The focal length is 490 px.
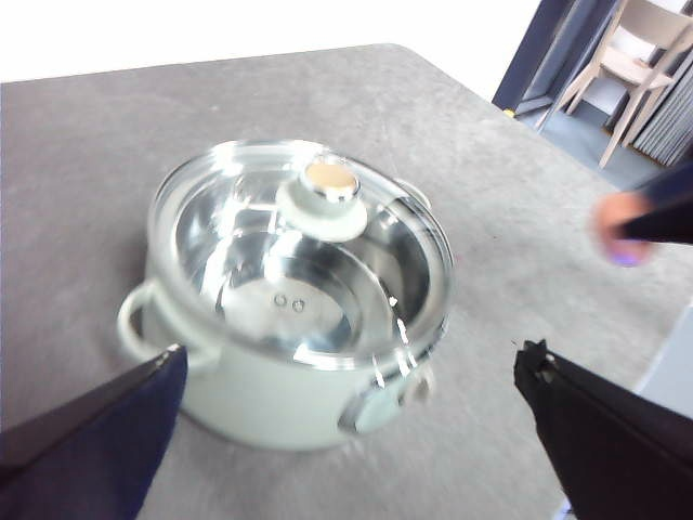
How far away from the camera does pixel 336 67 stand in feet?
3.097

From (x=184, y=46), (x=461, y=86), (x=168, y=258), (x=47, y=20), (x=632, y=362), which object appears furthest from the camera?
(x=461, y=86)

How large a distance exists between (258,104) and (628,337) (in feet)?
2.013

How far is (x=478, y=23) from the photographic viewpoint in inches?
52.83

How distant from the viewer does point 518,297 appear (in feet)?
2.027

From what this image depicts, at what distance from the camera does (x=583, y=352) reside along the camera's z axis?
57.9cm

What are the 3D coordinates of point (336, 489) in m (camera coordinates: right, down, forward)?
(-0.014, 0.183, 0.395)

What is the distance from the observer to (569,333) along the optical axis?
596 mm

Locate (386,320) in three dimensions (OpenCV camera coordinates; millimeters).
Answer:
(30, 56, 463)

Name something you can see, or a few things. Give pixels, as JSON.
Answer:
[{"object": "pale wooden chair", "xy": [639, 65]}]

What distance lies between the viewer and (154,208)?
36.9 centimetres

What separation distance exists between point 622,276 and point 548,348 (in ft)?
0.748

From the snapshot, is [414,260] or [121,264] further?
[121,264]

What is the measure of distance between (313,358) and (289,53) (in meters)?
0.770

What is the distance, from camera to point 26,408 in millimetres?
380

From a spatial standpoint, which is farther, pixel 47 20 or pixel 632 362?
pixel 47 20

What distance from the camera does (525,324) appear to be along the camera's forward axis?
0.588 meters

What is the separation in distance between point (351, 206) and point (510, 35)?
1.397m
